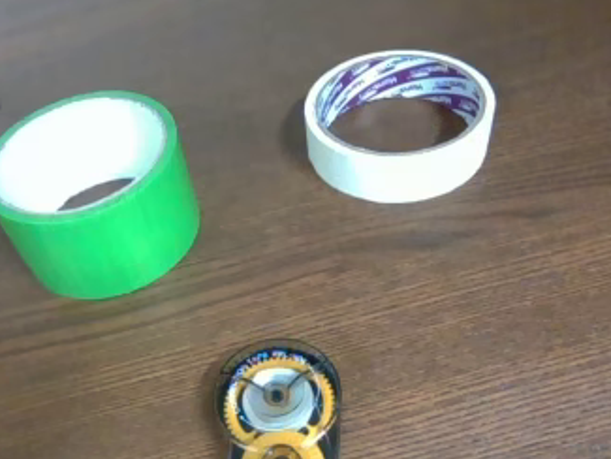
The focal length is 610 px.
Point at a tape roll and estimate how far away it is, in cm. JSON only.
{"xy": [96, 247], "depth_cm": 25.5}
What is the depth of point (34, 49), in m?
0.439
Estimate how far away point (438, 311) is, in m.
0.249
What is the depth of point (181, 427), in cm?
23.4
